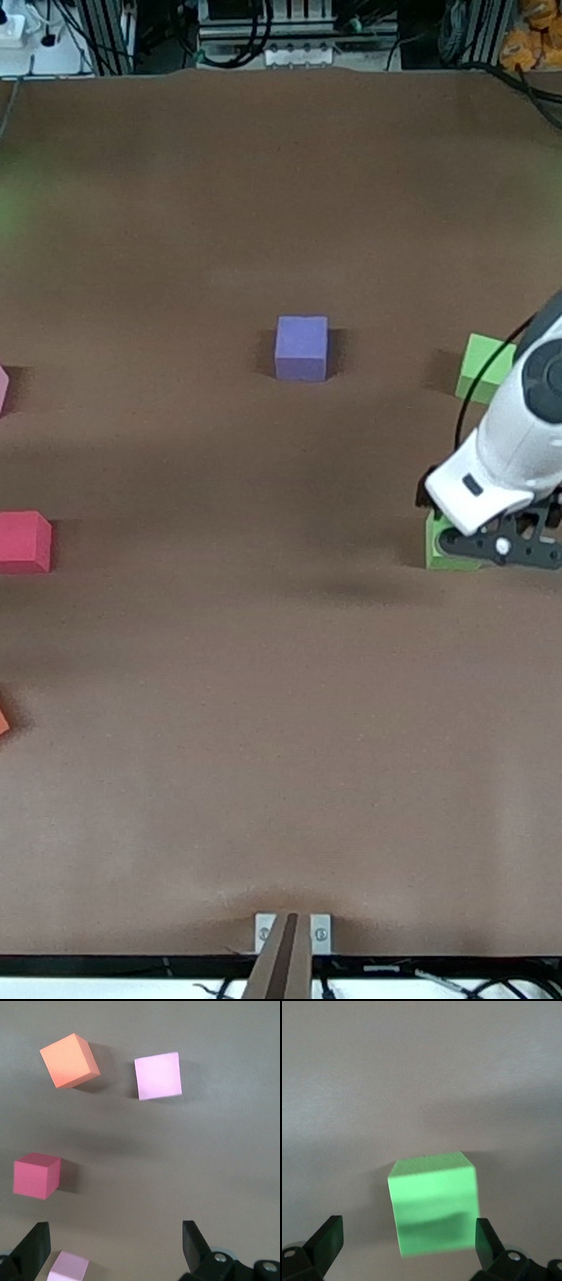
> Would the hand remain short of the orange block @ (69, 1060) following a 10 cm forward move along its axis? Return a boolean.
true
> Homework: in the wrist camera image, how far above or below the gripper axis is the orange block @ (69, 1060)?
up by 15.9 cm
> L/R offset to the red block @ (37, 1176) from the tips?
left by 14.8 cm
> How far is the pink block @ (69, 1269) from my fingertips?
36.3 cm
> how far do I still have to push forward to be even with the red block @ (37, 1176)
22.1 cm
